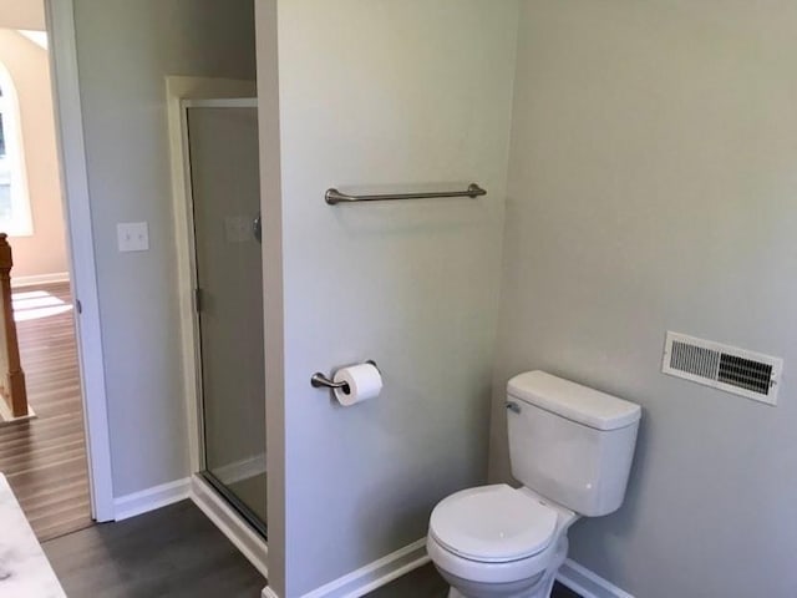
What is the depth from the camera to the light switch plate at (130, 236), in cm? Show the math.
Edges: (116, 236), (148, 236)
True size across the line of sight ≈ 12.4 cm
Size in pixels = 148 − 116 = 32 px
Focal length ≈ 640 px
Distance from the camera = focal length × true size / size in pixels = 640 × 12.4 / 32 = 248.0 cm
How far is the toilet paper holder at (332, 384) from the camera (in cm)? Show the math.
Edges: (312, 386), (379, 370)
True size across the line of sight ≈ 21.0 cm
Size in pixels = √((379 − 312)² + (386 − 370)²) = 69 px
Distance from the camera = focal length × true size / size in pixels = 640 × 21.0 / 69 = 194.8 cm
